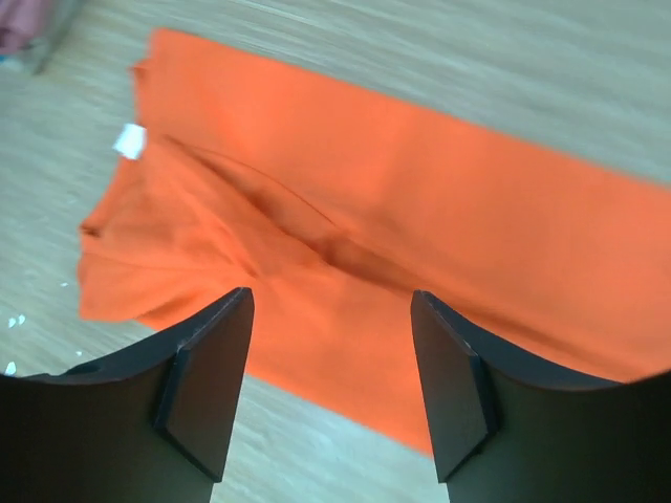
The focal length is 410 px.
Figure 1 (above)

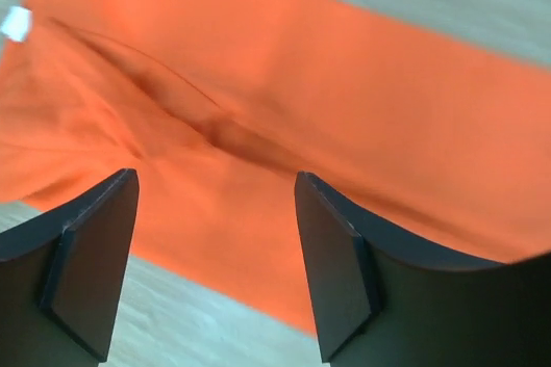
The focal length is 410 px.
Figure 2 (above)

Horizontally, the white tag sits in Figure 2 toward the left.
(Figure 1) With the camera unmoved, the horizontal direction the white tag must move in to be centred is right.
